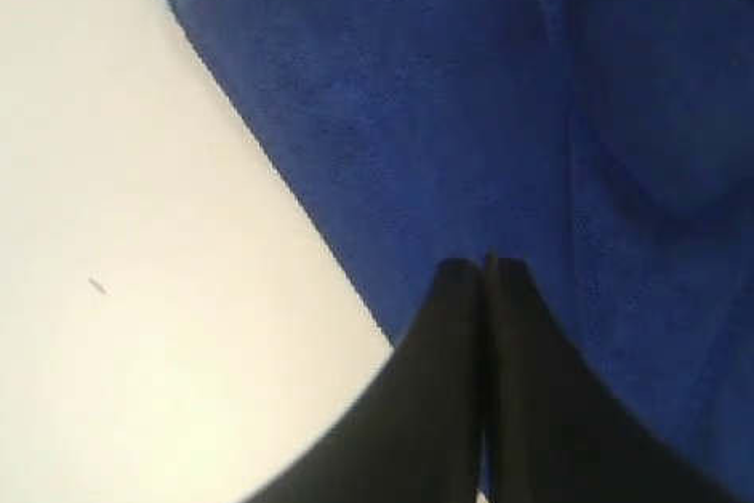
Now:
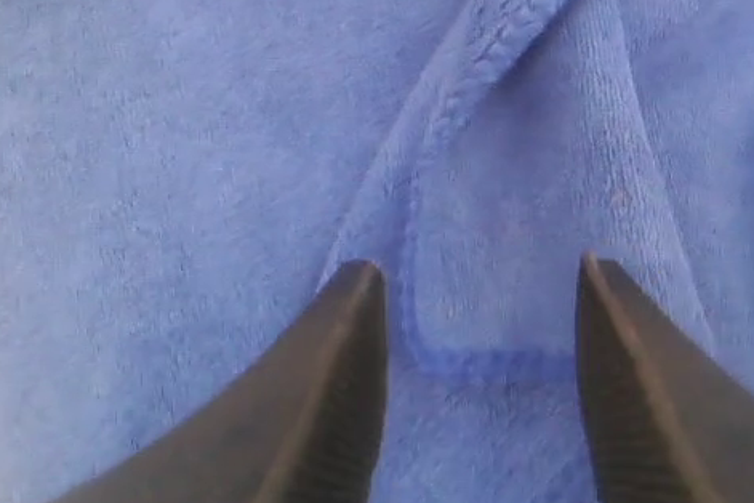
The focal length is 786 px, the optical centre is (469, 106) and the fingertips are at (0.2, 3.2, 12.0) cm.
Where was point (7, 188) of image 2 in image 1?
[368, 141]
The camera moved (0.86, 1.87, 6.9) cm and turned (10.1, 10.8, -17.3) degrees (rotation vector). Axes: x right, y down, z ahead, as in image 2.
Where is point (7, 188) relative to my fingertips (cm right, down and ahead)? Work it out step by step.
Match in image 1: (368, 141)
Lens distortion: small
Without the rotation = (368, 141) rotated by (-10.1, -10.8, 17.3) degrees = (182, 228)
Parallax in x = 182 - 7 = 175 px
Pixels from centre = 182 - 469 = -287 px
Depth = (focal length * move right - pixels from centre * move ahead) / parallax = (786 * 0.86 - (-287) * 6.9) / 175 = (675.96 - (-1980.3)) / 175 = 2656.26 / 175 = 15.2 cm
Right of the camera = (x - centre x) * depth / focal length = (7 - 469) * 15.2 / 786 = -8.9 cm
Down from the camera = (y - centre y) * depth / focal length = (188 - 106) * 15.2 / 786 = 1.6 cm
From the fingertips = (right, down, depth) - fingertips = (-8.9, 1.6, 15.2) - (0.2, 3.2, 12.0) = (-9.1, -1.6, 3.2) cm
Between the fingers? no
